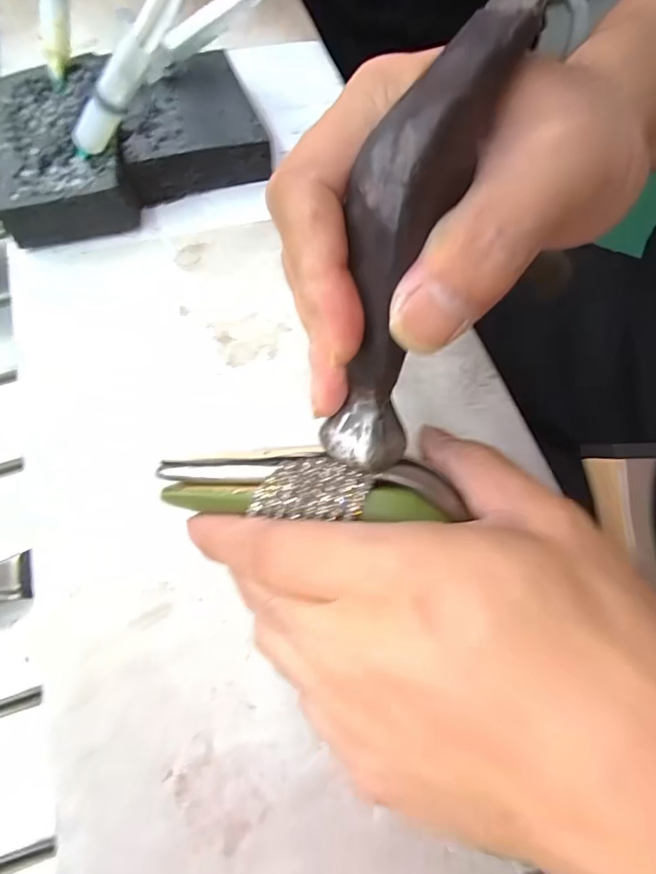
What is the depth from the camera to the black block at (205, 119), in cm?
30.6
